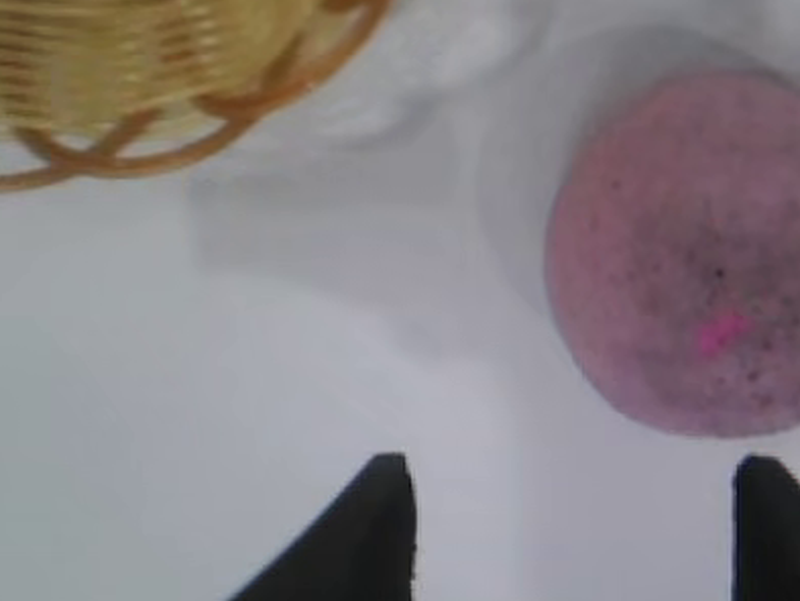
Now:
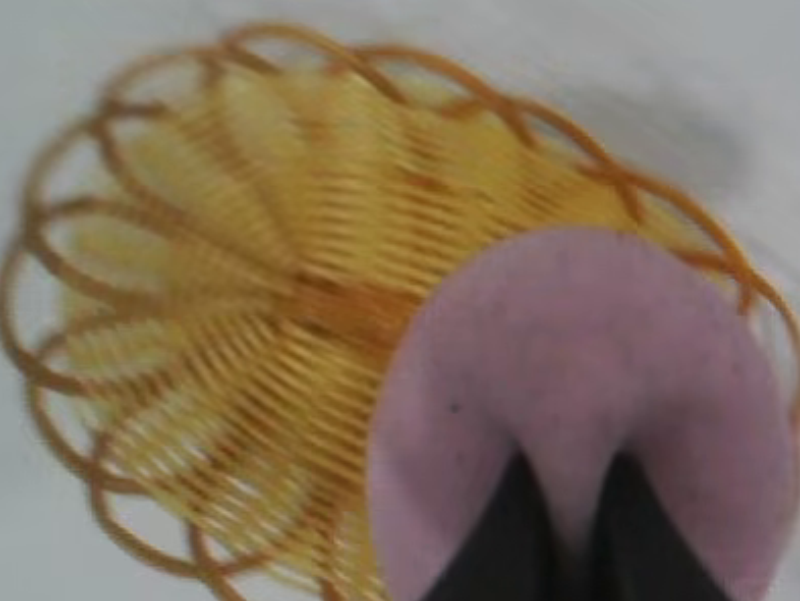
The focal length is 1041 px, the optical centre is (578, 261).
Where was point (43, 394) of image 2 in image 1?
out of view
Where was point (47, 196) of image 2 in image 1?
out of view
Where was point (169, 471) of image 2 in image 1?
out of view
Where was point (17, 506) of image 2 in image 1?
out of view
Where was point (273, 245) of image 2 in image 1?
out of view
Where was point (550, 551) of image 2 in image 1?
on the gripper
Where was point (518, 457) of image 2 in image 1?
moved
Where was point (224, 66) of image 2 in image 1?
out of view
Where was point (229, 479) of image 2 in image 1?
out of view
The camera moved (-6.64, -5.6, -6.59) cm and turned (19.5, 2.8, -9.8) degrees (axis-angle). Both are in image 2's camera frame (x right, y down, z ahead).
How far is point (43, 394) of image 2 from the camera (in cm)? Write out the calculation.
In image 1: out of view, so can't triangulate
Depth ≈ 22.9 cm
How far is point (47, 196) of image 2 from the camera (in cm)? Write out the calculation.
In image 1: out of view, so can't triangulate
Depth ≈ 24.5 cm
